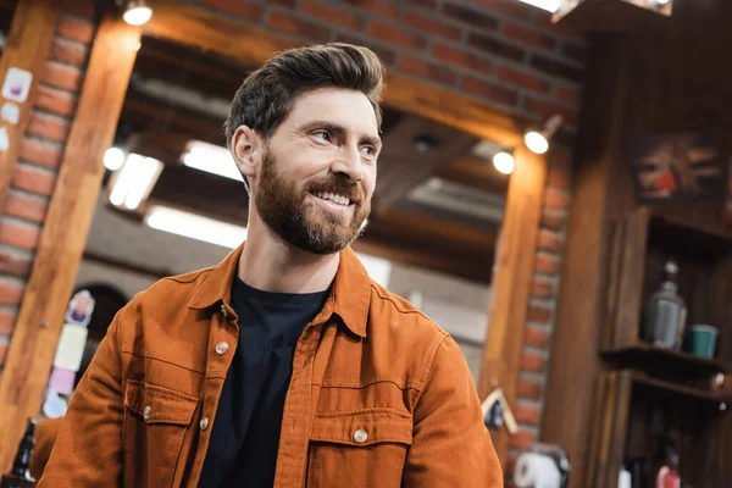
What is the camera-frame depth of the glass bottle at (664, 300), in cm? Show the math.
Edge pixels: (671, 260), (661, 348)
Physical size across the view ~ 30.4 cm
Size in pixels = sqrt((671 - 661)**2 + (348 - 260)**2) = 89 px
Focal length ~ 900 px
Depth = focal length * physical size / size in pixels = 900 * 30.4 / 89 = 307.4 cm
